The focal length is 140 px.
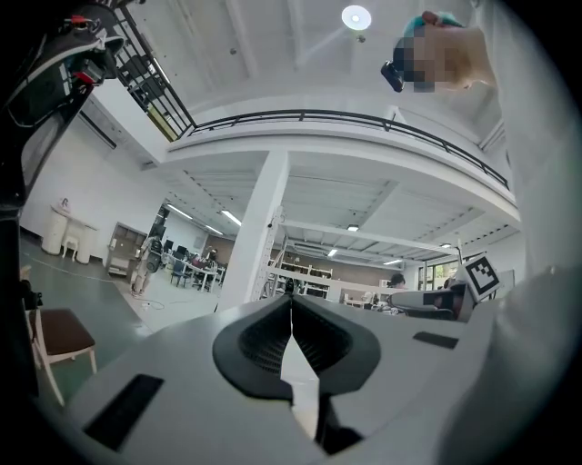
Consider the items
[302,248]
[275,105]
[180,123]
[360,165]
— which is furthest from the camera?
[302,248]

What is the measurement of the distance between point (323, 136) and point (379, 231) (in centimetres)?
279.0

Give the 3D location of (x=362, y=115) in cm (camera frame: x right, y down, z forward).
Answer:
(125.7, -198.5, 178.5)

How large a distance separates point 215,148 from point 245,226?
136.6 cm

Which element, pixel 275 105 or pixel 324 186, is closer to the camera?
pixel 324 186

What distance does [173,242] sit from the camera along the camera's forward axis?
413.6 centimetres

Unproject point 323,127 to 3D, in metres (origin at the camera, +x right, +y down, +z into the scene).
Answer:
(0.382, -1.163, 1.309)

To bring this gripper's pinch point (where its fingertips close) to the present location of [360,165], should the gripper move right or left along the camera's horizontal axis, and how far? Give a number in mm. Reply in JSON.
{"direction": "right", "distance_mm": 773}

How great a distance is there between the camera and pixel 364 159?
123.7cm

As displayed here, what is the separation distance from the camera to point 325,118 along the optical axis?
6.032ft

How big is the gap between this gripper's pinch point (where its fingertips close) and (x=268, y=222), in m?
1.078

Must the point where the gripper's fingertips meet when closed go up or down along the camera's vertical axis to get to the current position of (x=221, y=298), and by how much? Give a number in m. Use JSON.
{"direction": "down", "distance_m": 0.473}

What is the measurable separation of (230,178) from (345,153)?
216.7 cm

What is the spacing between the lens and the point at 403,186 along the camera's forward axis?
139.9 cm

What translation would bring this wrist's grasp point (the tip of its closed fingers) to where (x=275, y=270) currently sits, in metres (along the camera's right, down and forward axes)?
(-0.122, 0.265, 0.962)

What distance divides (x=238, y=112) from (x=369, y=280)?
265.19 inches

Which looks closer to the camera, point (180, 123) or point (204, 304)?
point (180, 123)

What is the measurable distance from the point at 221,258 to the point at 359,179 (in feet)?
14.833

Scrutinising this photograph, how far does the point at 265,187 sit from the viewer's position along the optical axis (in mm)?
1216

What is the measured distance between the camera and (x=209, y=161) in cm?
173.3

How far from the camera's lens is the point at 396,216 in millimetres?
2360

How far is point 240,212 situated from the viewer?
4140 mm

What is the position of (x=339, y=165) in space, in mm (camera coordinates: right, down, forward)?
(564, -730, 1406)

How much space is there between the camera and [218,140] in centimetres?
165.7

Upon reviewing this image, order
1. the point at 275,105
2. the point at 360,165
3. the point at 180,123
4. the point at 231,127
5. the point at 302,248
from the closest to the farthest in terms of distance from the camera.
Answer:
the point at 360,165 < the point at 231,127 < the point at 180,123 < the point at 275,105 < the point at 302,248

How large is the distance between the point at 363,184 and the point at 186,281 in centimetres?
640.5
